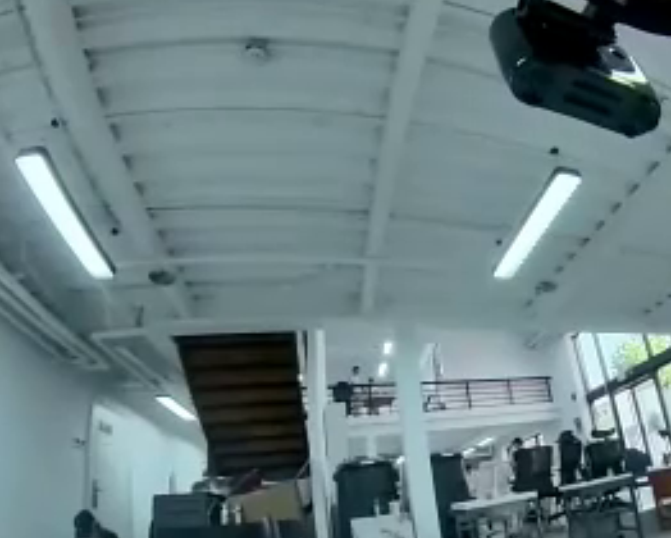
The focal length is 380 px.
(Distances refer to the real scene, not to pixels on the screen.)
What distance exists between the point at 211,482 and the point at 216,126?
11.337ft

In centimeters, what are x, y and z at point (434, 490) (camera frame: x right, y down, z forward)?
(72.8, 188.5, 292.0)

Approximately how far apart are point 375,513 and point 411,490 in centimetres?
36.5

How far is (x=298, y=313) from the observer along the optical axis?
3.889 meters

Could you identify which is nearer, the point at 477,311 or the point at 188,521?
the point at 188,521

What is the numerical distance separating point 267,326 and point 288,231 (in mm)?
1128

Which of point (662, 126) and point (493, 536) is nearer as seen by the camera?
point (662, 126)

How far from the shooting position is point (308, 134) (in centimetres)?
250.0

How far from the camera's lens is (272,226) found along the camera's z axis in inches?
126.45

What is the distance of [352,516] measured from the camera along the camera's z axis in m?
3.034

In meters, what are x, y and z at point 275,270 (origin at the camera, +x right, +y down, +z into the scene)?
(-0.526, 0.006, 3.683)

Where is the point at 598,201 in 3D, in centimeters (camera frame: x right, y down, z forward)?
(195.4, -65.1, 262.0)

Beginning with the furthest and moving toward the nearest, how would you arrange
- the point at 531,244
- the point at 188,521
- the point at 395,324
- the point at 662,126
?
the point at 395,324, the point at 188,521, the point at 531,244, the point at 662,126

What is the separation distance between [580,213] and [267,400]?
388.5cm

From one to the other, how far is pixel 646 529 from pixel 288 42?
17.610ft

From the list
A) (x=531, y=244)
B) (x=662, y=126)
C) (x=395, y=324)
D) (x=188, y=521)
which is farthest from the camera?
(x=395, y=324)

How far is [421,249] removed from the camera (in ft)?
11.059

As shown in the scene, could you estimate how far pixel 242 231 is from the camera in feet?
10.720

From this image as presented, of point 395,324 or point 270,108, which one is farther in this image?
point 395,324

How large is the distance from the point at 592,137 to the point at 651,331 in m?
3.257

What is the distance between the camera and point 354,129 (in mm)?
2439

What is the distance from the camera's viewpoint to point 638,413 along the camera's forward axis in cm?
391.7

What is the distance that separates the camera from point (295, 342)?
14.674 ft
